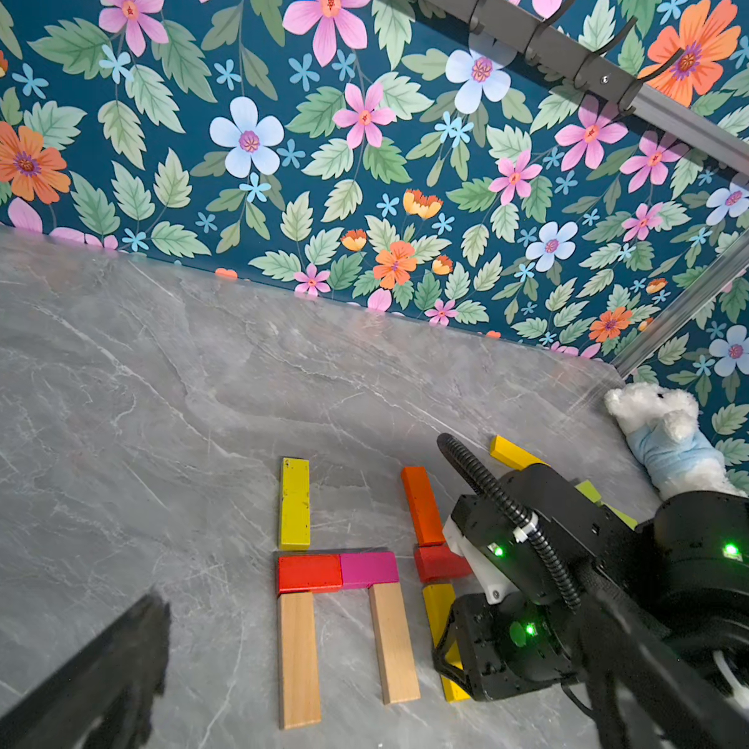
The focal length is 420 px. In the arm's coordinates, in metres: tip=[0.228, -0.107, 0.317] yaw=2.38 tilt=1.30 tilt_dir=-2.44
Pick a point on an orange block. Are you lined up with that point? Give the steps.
Orange block: pixel (421, 506)
Where the gripper would land if lowered straight down: below the image
Gap right in the image ~ 0.166 m
Gap up in the image ~ 0.220 m
Image right, in the arm's axes = (cos(yaw), sin(yaw)) = (cos(2.38), sin(2.38)) = (-0.724, 0.690)
Image up, in the arm's axes = (-sin(yaw), cos(yaw)) = (-0.690, -0.724)
Move = gap right * image right + gap up * image up = 0.166 * (-0.724, 0.690) + 0.220 * (-0.690, -0.724) = (-0.272, -0.045) m
Target = tip + move = (0.228, -0.107) + (-0.272, -0.045) = (-0.044, -0.152) m
Length of the move = sqrt((-0.272)**2 + (-0.045)**2) = 0.276 m
Lined up (within 0.02 m)? 0.276 >= 0.02, so no
